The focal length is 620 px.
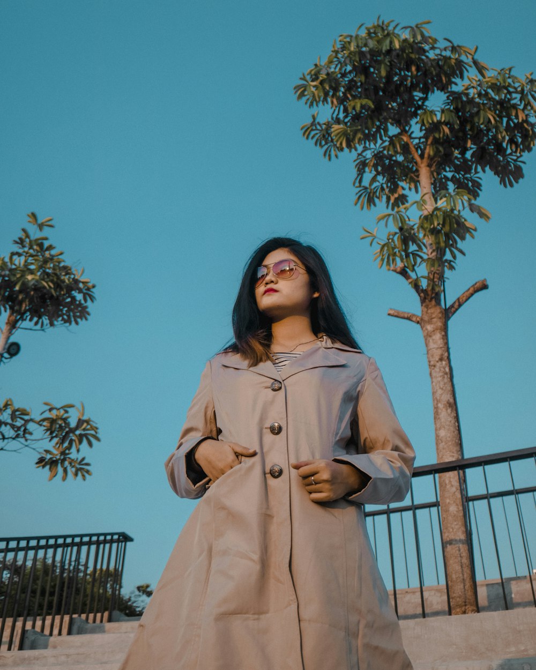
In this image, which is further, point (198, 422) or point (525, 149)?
point (525, 149)

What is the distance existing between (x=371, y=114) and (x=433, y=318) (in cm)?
326

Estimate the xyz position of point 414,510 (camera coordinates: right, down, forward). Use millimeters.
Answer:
(1312, 1572, 5527)

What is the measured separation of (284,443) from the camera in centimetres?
172

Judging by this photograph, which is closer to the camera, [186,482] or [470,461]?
[186,482]

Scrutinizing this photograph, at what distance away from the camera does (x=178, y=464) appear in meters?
1.81

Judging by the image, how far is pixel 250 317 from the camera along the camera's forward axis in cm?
229

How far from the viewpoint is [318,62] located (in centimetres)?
901

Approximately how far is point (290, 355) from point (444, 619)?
9.66 ft

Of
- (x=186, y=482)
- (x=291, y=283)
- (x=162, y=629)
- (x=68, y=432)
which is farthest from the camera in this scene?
(x=68, y=432)

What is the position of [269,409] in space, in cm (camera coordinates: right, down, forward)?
(0, 22, 182)

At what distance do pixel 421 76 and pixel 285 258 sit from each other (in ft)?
24.6

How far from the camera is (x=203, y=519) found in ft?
5.46

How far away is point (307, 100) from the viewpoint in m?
9.20

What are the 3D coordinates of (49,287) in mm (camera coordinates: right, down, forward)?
(-3242, -704, 9133)

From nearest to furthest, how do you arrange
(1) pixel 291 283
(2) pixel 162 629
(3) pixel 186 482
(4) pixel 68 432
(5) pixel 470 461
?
(2) pixel 162 629 → (3) pixel 186 482 → (1) pixel 291 283 → (5) pixel 470 461 → (4) pixel 68 432

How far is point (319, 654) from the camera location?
1.37m

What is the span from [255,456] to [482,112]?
8.04 meters

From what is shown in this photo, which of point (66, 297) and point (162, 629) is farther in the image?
point (66, 297)

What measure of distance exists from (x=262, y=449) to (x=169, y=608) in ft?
1.55

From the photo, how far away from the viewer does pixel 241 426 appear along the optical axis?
181 cm

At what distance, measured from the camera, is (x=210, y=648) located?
1351 millimetres

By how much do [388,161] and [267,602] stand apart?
28.4 feet
